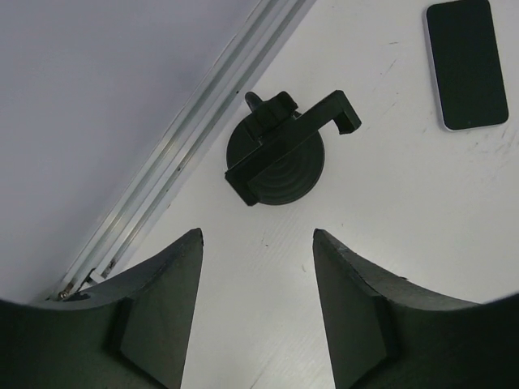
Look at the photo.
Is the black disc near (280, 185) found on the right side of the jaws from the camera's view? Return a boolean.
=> True
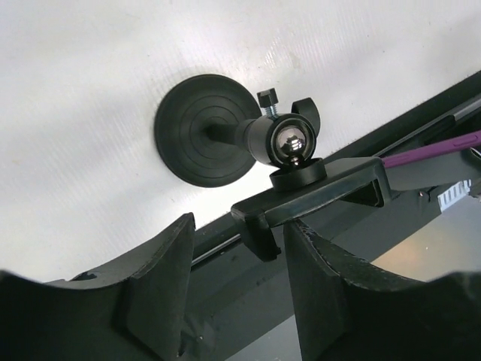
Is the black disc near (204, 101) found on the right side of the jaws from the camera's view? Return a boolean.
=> False
